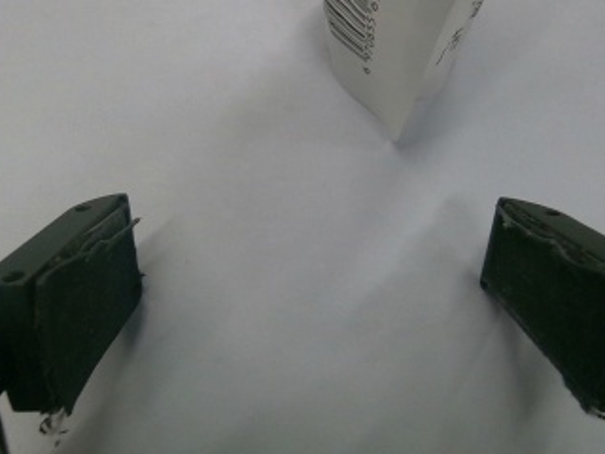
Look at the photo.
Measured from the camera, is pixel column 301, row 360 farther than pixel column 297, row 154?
no
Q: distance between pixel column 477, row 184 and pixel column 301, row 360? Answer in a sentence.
The distance is about 65 mm.
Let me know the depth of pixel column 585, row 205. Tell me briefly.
Depth: 108 mm.
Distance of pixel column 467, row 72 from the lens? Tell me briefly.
Estimated at 128 mm.
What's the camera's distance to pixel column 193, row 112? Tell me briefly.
Maybe 117 mm.
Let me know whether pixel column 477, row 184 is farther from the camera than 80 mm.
yes
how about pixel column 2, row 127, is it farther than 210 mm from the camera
no
